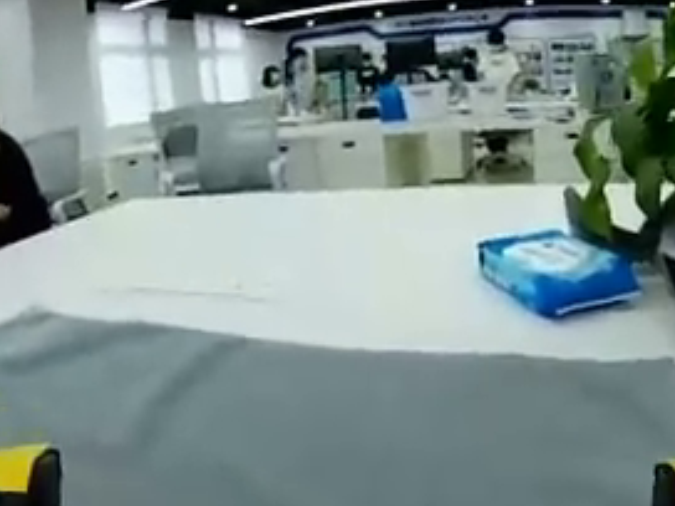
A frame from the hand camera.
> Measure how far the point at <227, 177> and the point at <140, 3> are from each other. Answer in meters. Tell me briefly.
The distance from the point at <227, 177> to the point at <140, 3> is 3.9 m.
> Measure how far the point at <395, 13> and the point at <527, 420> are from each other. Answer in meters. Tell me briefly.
The distance from the point at <395, 13> to the point at <527, 420> is 5.7 m.
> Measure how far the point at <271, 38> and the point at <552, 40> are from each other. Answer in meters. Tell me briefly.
The distance from the point at <271, 38> to the point at <552, 40> is 3.2 m.
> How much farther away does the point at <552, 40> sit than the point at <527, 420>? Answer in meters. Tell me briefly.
The point at <552, 40> is farther from the camera than the point at <527, 420> by 4.6 m.
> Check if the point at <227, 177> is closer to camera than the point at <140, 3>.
Yes.
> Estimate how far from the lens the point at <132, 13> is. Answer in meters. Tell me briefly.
Measured from the camera, the point at <132, 13> is 5.2 m away.
